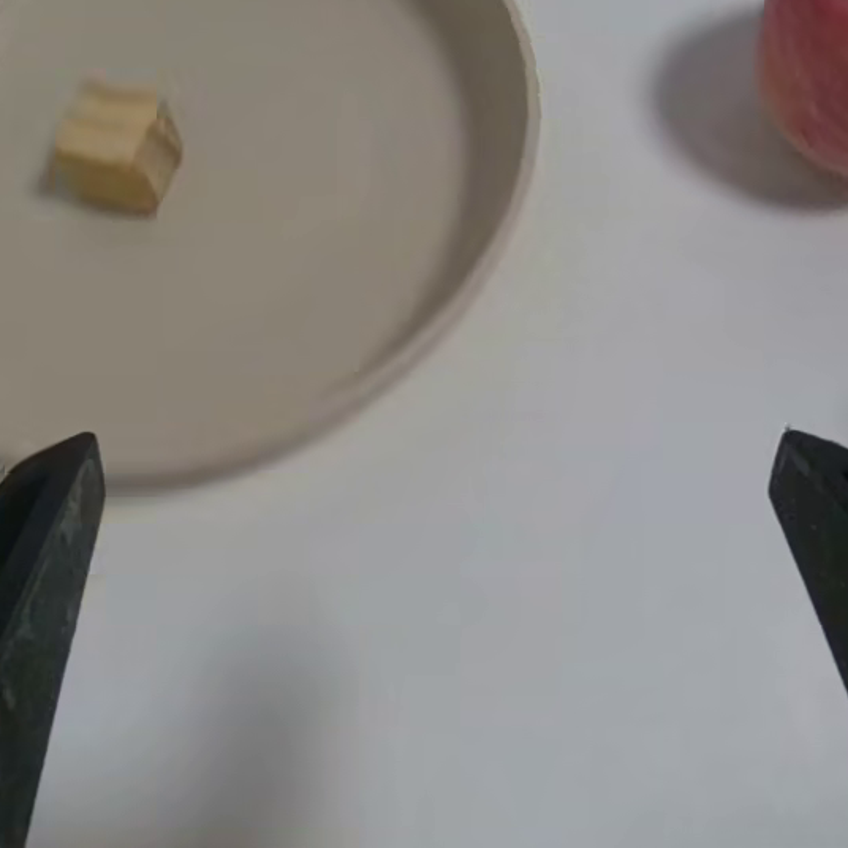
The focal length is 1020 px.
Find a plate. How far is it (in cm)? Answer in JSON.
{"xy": [361, 234], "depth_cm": 30.5}
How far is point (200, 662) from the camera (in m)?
0.267
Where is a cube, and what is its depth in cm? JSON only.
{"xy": [117, 146], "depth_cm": 29.3}
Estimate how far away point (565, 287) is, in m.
0.293
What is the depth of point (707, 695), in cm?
25.1
